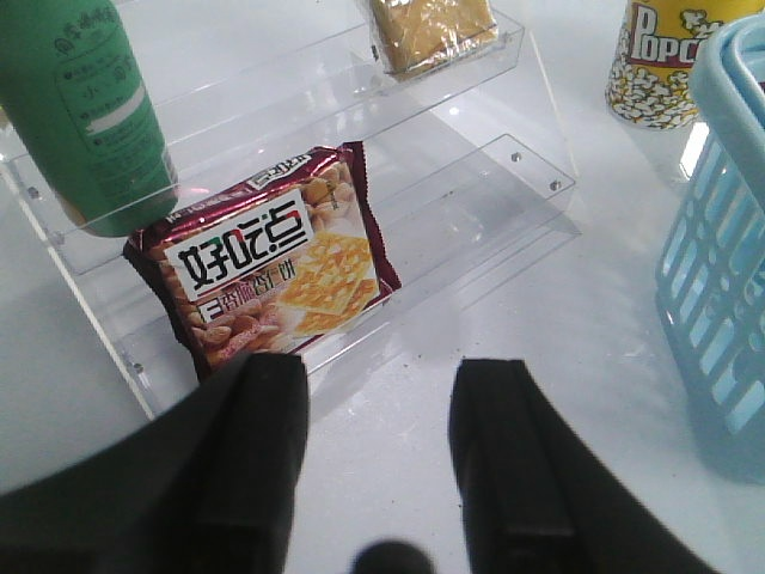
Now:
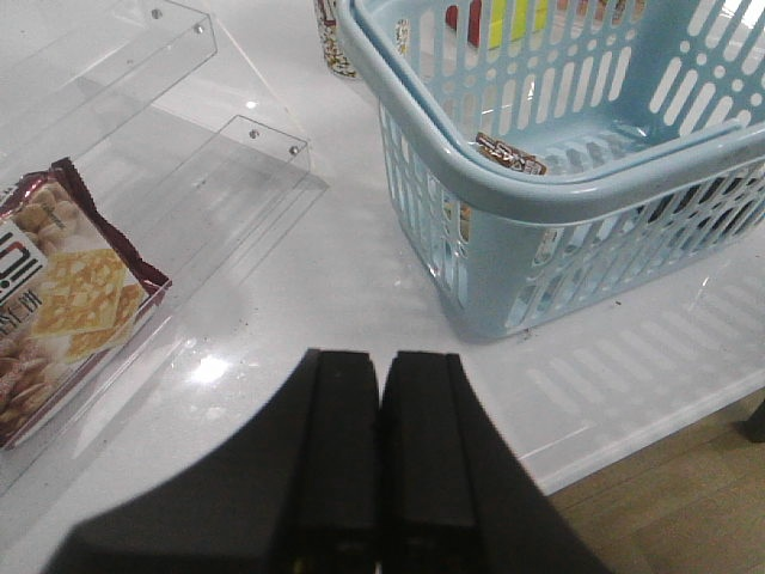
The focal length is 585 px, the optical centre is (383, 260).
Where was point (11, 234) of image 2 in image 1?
[293, 203]
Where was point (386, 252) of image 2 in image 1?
[633, 329]
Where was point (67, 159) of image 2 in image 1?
[360, 143]
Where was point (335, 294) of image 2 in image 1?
[564, 357]
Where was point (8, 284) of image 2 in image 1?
[276, 248]
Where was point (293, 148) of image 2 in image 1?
[555, 183]
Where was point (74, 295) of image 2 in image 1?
[322, 275]
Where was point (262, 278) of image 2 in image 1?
[488, 311]
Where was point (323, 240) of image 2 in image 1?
[562, 292]
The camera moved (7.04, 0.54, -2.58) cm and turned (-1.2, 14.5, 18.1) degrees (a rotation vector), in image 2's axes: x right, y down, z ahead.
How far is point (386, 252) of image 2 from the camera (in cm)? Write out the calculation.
In image 1: (633, 329)
Lens distortion: small
With the camera's turn undone = (633, 329) rotated by (1.2, -14.5, -18.1) degrees = (480, 259)
Parallax in x = 480 − 386 = 94 px
Pixels from centre = 480 − 383 = 97 px
Depth = (focal length × move right − pixels from centre × move ahead) ÷ parallax = (585 × 7.04 − 97 × (-2.58)) ÷ 94 = (4118.4 − (-250.26)) ÷ 94 = 4368.66 ÷ 94 = 46.5 cm
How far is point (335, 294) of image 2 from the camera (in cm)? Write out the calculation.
In image 1: (564, 357)
Lens distortion: small
With the camera's turn undone = (564, 357) rotated by (1.2, -14.5, -18.1) degrees = (430, 305)
Parallax in x = 430 − 335 = 95 px
Pixels from centre = 430 − 383 = 47 px
Depth = (focal length × move right − pixels from centre × move ahead) ÷ parallax = (585 × 7.04 − 47 × (-2.58)) ÷ 95 = (4118.4 − (-121.26)) ÷ 95 = 4239.66 ÷ 95 = 44.6 cm
